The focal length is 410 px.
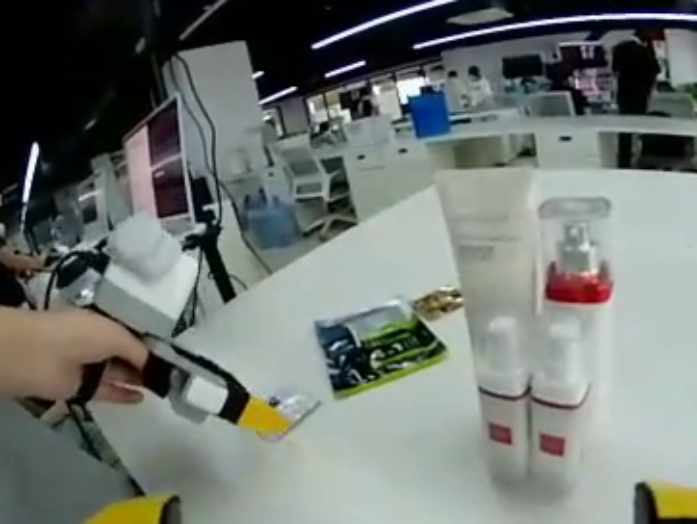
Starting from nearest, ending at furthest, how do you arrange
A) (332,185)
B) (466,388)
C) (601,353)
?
(601,353), (466,388), (332,185)

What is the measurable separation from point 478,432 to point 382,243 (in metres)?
0.503

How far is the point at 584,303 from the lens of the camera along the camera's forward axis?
0.586 ft

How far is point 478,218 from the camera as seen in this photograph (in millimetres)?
211

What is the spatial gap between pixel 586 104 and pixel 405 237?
3.501 metres

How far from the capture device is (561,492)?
19.1cm

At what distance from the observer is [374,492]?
0.244 meters

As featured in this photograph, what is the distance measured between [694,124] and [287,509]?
10.200 ft

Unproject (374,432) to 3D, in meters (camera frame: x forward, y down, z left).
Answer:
(0.301, 0.135, -0.018)

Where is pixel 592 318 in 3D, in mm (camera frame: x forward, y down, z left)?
(171, 25, -119)

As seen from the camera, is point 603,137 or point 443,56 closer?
point 603,137

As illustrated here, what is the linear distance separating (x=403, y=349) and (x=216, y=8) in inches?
166.35

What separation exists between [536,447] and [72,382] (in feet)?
0.971

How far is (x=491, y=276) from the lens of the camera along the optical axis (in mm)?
216

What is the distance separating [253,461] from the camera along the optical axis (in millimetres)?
306

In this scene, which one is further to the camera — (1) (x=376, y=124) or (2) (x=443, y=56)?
(2) (x=443, y=56)

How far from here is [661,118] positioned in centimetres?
228.5

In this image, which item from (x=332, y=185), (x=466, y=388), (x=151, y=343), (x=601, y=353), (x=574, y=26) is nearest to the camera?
(x=601, y=353)

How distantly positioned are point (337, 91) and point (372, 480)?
562.6cm

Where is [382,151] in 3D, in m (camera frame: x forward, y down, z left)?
(2.966, -0.837, -0.235)

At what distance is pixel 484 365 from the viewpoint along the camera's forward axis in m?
0.195

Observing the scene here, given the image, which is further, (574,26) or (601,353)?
(574,26)

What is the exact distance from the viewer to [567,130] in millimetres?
2028
